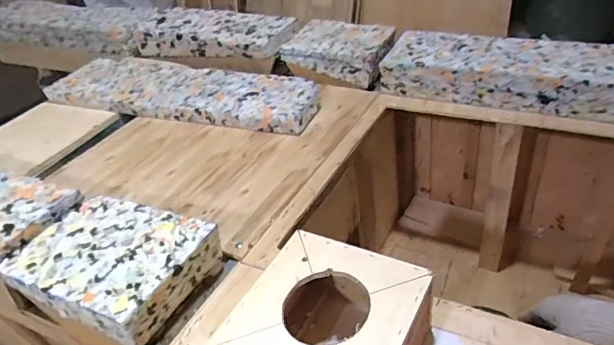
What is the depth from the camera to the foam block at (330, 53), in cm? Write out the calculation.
Opposite edges: (280, 45), (382, 58)
True span across the view ≈ 24.7 cm
Span in the image = √((382 − 280)² + (58 − 45)²) = 103 px
Focal length ≈ 430 px
Distance from the camera = focal length × true span ÷ span in the image = 430 × 24.7 ÷ 103 = 103.1 cm
